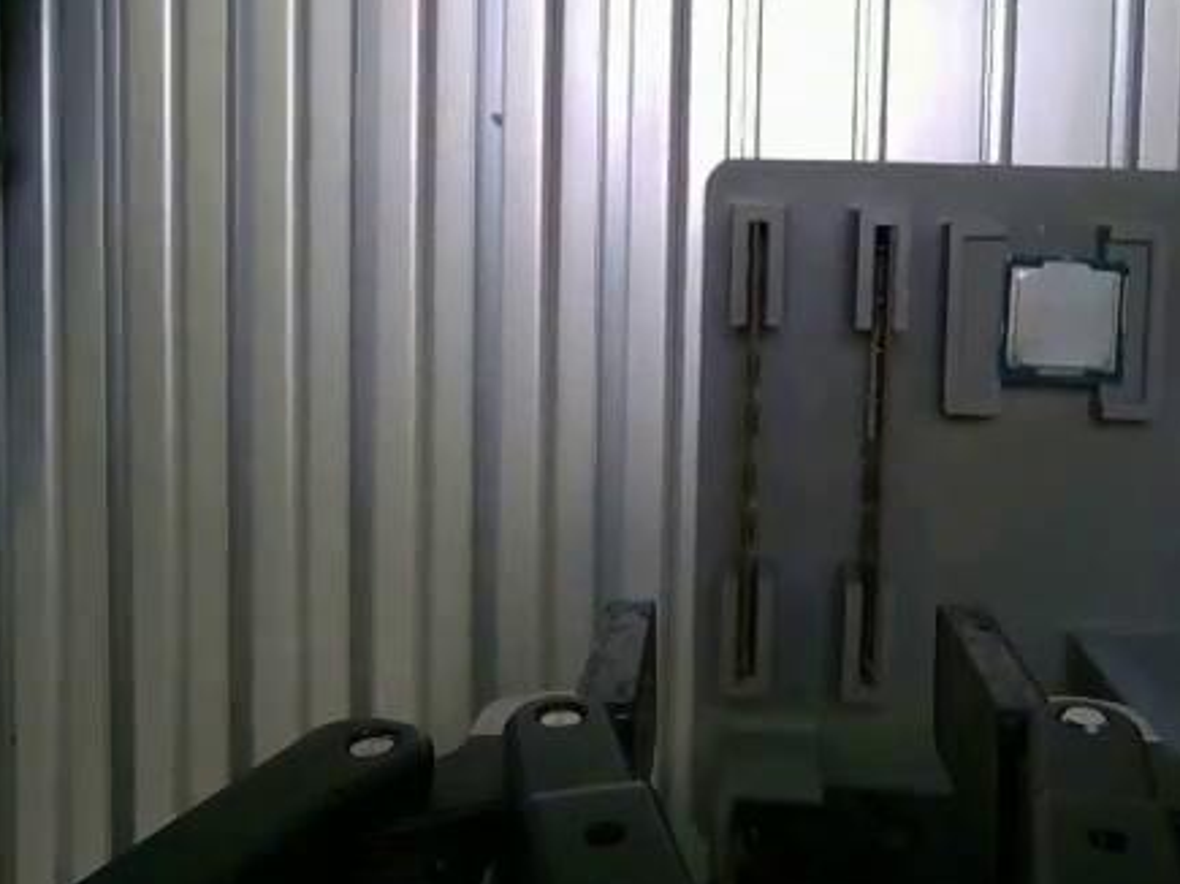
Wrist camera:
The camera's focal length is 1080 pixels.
Query: Planning a pinch grasp on the square silver processor: how wide is it?
A. 0.5 inches B. 0.8 inches C. 1.3 inches
Result: C.
Query: Need depth of the square silver processor from the camera.
A. 12.3 inches B. 25.1 inches C. 51.0 inches D. 103.8 inches
Result: A.
